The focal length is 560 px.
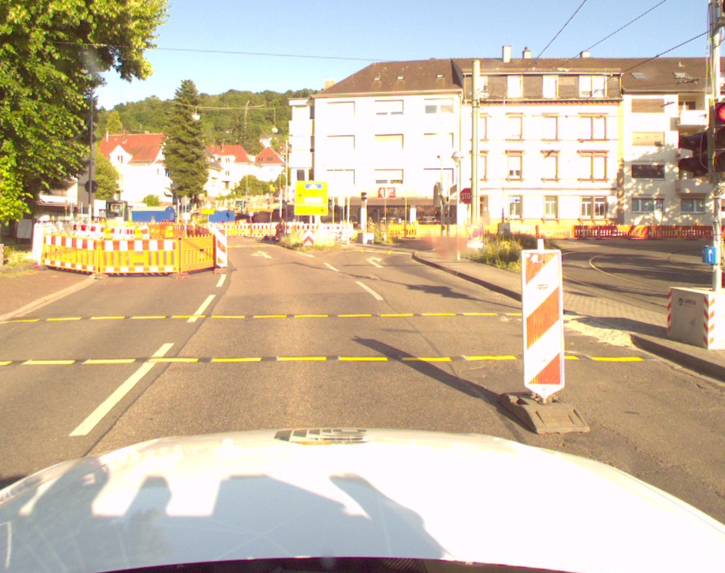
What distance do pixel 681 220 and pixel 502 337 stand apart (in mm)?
48359

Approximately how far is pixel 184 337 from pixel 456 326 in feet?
12.2

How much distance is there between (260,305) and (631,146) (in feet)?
152

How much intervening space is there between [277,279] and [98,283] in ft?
14.6

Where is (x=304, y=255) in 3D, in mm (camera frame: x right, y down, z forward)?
(-2471, -1316, 23329)

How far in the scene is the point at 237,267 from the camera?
18.0 m

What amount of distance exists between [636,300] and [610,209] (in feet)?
131

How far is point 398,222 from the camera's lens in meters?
48.7

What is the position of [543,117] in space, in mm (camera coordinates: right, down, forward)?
(14972, -14049, 47361)

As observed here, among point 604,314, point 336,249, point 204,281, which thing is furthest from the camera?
point 336,249

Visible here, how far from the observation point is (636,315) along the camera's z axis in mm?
8980

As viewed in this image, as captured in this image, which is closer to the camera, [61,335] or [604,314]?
[61,335]

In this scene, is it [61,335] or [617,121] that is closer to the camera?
[61,335]

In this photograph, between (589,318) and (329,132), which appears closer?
(589,318)

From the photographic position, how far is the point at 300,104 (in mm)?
49058

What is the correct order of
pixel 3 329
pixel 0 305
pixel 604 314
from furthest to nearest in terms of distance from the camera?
pixel 0 305 > pixel 604 314 > pixel 3 329

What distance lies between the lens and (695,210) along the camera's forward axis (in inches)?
1926

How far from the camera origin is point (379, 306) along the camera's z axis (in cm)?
1006

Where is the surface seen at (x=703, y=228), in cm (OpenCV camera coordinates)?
(2414, -429, 4244)

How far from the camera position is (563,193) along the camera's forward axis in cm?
4812

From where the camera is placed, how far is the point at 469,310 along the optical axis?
381 inches

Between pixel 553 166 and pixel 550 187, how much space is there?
185cm

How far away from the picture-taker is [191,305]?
32.8ft
